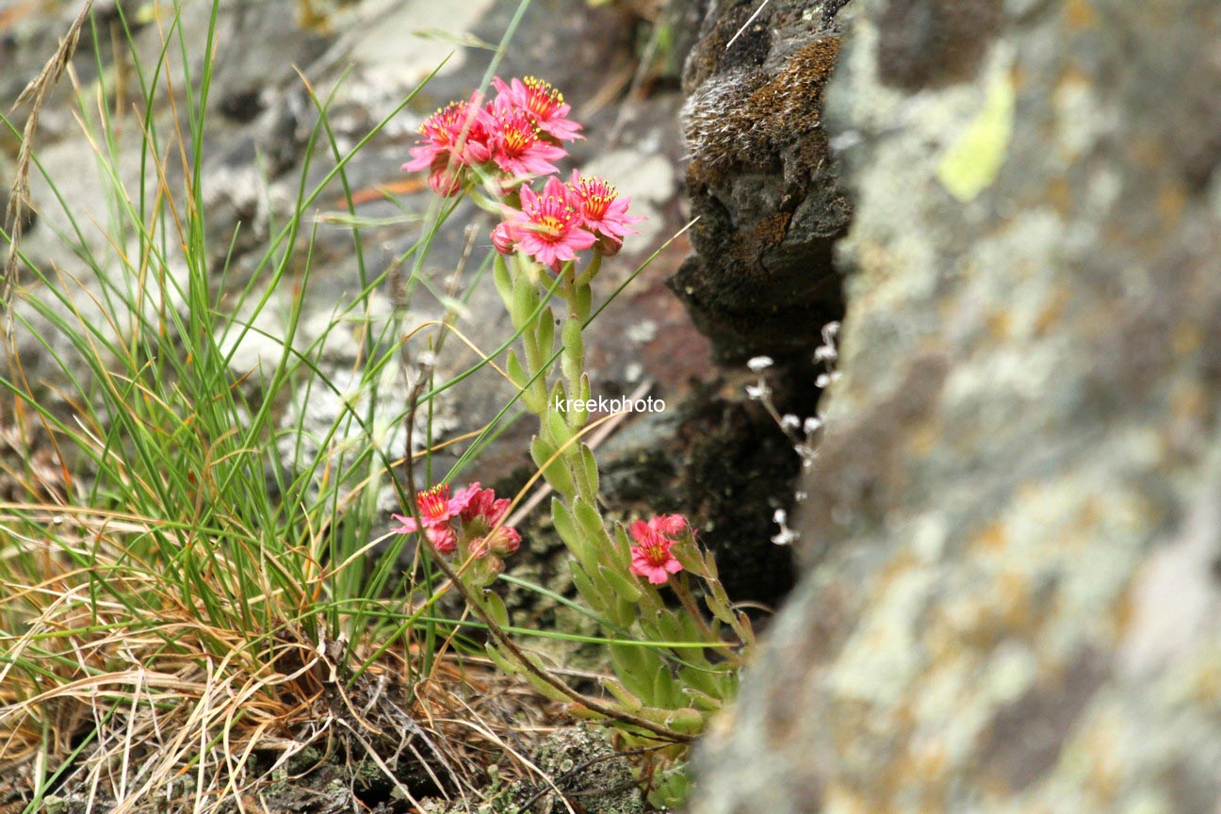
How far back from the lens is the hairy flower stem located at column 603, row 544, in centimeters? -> I'd estimate 29.8 cm.
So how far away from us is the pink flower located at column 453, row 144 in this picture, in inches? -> I'd say 11.6 in.
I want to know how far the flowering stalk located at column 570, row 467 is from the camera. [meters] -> 0.318 m, roughly.
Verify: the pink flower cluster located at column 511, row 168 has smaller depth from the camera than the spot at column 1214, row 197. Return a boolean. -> False
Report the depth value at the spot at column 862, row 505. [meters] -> The camera is 0.210 m from the spot at column 862, row 505.
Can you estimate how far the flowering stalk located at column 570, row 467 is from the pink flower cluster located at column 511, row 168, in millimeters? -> ~64 mm
